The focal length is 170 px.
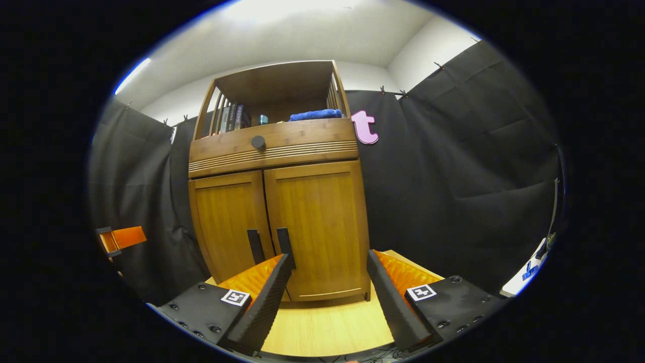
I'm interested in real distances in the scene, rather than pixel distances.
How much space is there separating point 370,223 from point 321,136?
83.4cm

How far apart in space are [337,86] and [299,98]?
0.367 m

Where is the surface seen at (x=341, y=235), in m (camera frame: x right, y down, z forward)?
(0.053, 0.164, 0.442)

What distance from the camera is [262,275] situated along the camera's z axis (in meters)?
0.101

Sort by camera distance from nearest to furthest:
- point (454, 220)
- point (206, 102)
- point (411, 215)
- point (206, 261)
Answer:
point (206, 261) < point (206, 102) < point (454, 220) < point (411, 215)

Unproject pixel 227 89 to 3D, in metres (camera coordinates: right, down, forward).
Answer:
(-0.491, -0.557, 0.575)

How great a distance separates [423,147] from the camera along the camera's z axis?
1.039 meters

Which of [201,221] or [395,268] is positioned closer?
[395,268]

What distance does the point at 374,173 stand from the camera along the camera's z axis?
107.6 cm

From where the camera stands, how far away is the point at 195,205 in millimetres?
394

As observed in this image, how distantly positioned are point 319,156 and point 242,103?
2.276 feet

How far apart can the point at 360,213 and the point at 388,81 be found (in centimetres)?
237.1

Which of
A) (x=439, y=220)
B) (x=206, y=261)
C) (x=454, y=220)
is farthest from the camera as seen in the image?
(x=439, y=220)

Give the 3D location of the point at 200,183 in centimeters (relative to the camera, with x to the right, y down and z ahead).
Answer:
(-39.0, -0.6, 40.2)

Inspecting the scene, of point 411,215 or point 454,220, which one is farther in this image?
point 411,215

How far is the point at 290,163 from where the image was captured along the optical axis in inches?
17.64

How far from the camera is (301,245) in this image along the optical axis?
1.423 feet

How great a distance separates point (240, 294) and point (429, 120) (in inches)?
53.65

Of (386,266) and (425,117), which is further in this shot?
(425,117)

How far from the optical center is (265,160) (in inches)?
17.29

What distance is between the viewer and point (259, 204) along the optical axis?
0.432 m

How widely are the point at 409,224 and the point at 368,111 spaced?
1.021 meters

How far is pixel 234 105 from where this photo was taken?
2.076ft
